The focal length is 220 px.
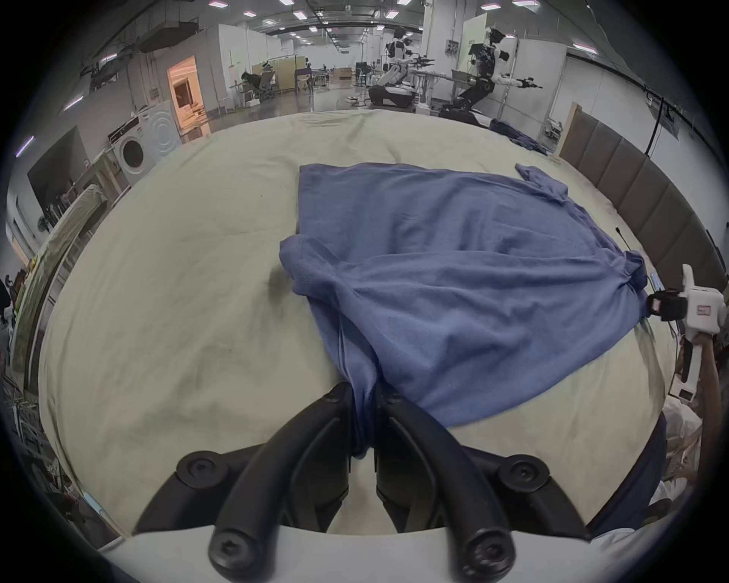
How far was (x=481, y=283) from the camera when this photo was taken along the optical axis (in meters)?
0.191

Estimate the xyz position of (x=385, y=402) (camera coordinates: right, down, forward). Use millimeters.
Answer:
(10, 50, 91)

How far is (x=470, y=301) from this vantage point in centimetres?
17.4

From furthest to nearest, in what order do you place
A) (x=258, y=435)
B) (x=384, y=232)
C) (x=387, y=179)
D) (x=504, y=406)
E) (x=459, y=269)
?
(x=387, y=179) → (x=384, y=232) → (x=459, y=269) → (x=504, y=406) → (x=258, y=435)

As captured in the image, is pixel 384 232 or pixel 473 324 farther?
pixel 384 232

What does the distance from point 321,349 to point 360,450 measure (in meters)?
0.077

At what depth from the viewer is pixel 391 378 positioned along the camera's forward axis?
0.433ft

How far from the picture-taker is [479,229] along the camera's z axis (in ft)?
0.776

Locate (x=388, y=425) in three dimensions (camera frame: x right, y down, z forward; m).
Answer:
(0.010, 0.055, 0.078)

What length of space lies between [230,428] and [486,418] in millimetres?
188

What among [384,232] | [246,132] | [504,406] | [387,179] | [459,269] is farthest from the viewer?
[246,132]

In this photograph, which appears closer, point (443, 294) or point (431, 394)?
point (431, 394)

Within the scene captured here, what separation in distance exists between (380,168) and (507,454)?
0.368 metres

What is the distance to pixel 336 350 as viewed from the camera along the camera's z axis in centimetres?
14.5

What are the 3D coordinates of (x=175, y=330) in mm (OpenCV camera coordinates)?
(-174, 35, 147)

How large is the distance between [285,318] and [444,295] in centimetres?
13.1

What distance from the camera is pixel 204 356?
138 millimetres

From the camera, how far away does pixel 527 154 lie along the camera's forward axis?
1.780 ft

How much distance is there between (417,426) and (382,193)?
0.849 feet

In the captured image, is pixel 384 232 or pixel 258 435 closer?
pixel 258 435

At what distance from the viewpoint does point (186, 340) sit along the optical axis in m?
0.143

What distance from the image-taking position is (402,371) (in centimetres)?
13.3

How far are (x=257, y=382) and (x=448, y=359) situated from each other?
0.139 m
